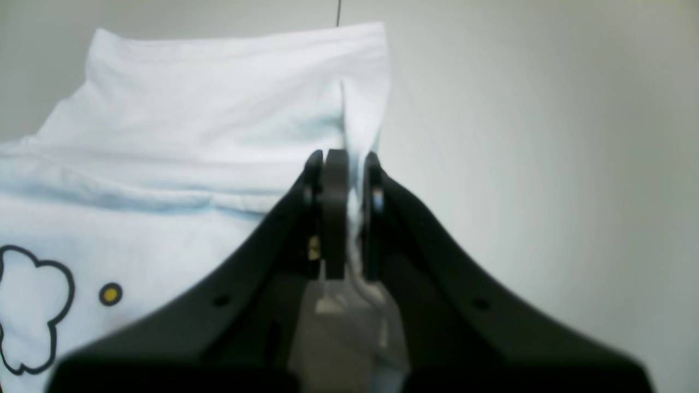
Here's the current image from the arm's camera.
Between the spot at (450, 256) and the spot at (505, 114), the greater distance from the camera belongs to the spot at (505, 114).
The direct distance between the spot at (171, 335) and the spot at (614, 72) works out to 11.1 in.
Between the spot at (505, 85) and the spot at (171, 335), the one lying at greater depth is the spot at (505, 85).
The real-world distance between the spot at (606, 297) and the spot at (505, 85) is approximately 5.6 in.
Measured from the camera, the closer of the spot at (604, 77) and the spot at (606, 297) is the spot at (606, 297).
